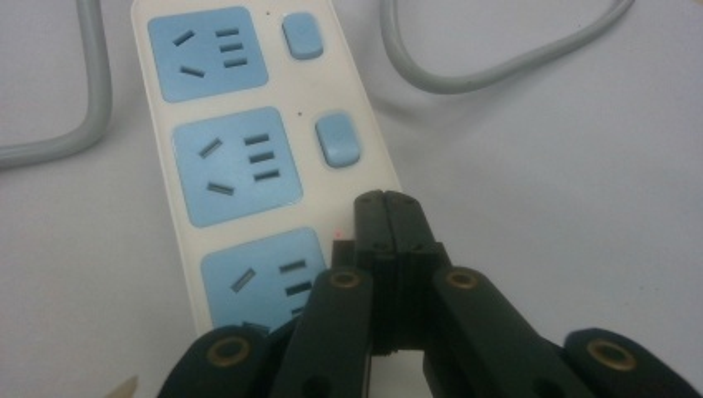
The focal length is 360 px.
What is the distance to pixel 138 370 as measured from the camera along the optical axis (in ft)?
0.381

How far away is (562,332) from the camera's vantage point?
5.50 inches

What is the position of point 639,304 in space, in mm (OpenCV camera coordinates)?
(119, 44, 147)

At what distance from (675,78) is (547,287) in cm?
13.9

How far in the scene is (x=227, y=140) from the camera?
0.112 meters

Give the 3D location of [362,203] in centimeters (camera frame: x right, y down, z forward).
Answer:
(0.3, 0.1, 10.6)

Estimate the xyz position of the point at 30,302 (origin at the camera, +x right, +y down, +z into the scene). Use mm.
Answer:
(-105, 34, 117)

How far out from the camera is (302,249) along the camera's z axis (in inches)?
4.14

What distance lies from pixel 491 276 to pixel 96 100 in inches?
6.31

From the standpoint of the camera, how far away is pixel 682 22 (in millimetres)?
199

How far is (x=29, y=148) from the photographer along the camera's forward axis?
12.5cm

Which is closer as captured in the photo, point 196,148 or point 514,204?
point 196,148

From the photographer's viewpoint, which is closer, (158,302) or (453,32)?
(158,302)

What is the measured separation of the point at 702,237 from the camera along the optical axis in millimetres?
160

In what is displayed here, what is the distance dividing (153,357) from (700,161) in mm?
250

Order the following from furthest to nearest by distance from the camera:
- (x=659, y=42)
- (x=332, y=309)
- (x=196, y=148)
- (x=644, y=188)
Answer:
(x=659, y=42), (x=644, y=188), (x=196, y=148), (x=332, y=309)

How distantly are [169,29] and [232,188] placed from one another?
0.061 m

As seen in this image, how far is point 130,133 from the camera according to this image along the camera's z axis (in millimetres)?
137

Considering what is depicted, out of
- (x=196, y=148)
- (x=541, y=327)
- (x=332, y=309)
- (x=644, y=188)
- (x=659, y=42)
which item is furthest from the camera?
(x=659, y=42)

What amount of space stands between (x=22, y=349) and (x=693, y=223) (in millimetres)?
266

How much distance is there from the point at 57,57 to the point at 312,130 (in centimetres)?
11.3

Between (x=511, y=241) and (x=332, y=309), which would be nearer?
(x=332, y=309)

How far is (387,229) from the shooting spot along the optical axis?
0.081 m
